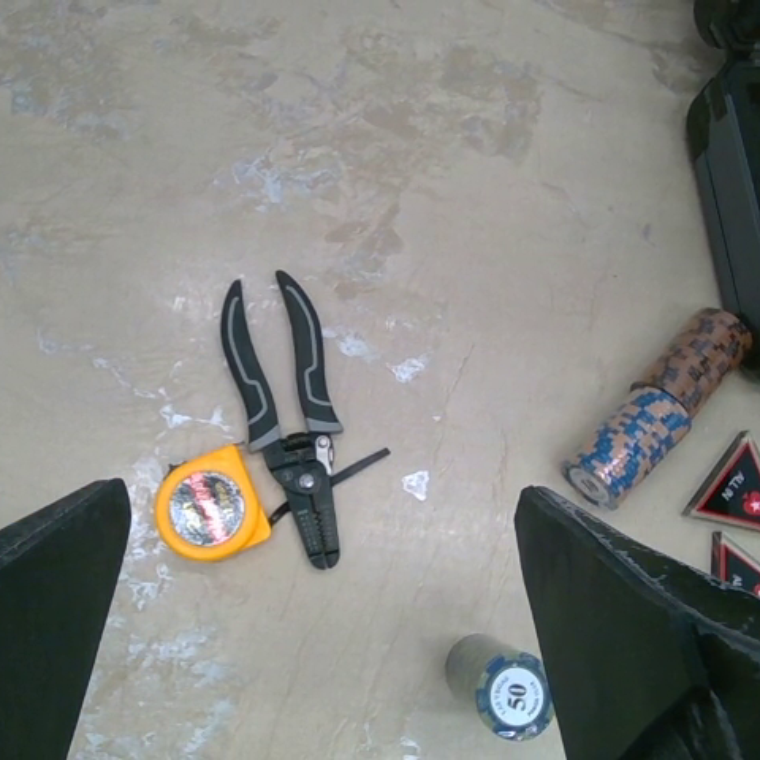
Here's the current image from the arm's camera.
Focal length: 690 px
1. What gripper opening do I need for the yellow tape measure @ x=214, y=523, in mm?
About 54 millimetres
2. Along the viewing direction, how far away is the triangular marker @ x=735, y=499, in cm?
About 41.8 centimetres
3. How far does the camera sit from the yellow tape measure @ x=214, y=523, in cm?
About 37.0 centimetres
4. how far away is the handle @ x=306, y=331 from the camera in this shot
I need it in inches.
About 16.1 inches
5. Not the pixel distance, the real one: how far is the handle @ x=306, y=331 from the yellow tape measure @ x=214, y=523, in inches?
About 4.8 inches
